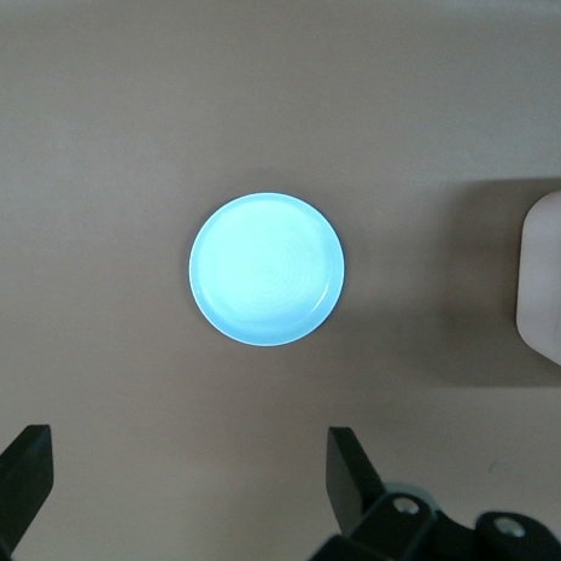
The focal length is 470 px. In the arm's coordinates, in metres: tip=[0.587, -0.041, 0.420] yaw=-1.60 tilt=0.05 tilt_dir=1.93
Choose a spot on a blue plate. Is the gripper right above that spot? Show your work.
Blue plate: at (267, 256)
Spot straight below the gripper: (225, 291)
Error right in the image ~ 0.052 m
Error up in the image ~ 0.044 m
Image right, in the arm's axes = (cos(yaw), sin(yaw)) = (cos(-1.60), sin(-1.60)) = (-0.029, -1.000)
Image up, in the arm's axes = (-sin(yaw), cos(yaw)) = (1.000, -0.029)
Move = error right * image right + error up * image up = 0.052 * (-0.029, -1.000) + 0.044 * (1.000, -0.029) = (0.042, -0.053) m
New position = tip + move = (0.587, -0.041) + (0.042, -0.053) = (0.629, -0.094) m
Distance to move = sqrt(0.042**2 + (-0.053)**2) = 0.068 m
Lined up (within 0.02 m)? 0.068 >= 0.02, so no
